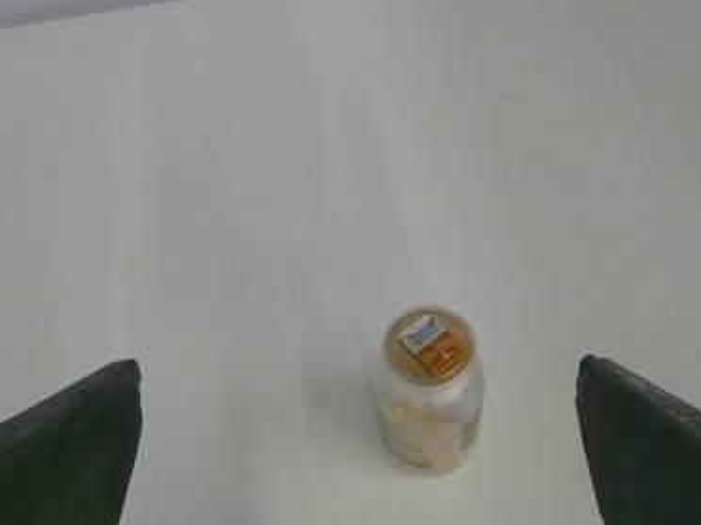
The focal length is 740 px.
From where the picture was taken, the spot at [165, 137] is about 52.9cm away.
Depth-wise, of the spot at [684, 91] and the spot at [323, 503], the nearer is the spot at [323, 503].
Of the spot at [2, 90] and the spot at [548, 307], the one nearer the lens is the spot at [548, 307].
Seen from the camera, the spot at [315, 433] lies at a depth of 38.7cm.
